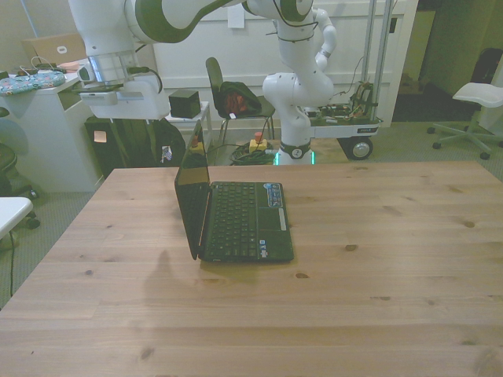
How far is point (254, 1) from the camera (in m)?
0.814
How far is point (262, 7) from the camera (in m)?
0.810
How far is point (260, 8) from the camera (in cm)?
81.6
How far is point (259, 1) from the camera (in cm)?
80.2
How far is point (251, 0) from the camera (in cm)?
81.9
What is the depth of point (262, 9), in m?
0.812
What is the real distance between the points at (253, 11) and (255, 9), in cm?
2.2
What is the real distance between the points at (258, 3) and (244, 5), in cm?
6.4
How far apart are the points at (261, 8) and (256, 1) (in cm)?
2.0
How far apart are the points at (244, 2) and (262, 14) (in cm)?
6.1
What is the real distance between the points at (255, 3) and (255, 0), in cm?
0.8
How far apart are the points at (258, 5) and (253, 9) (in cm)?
3.6
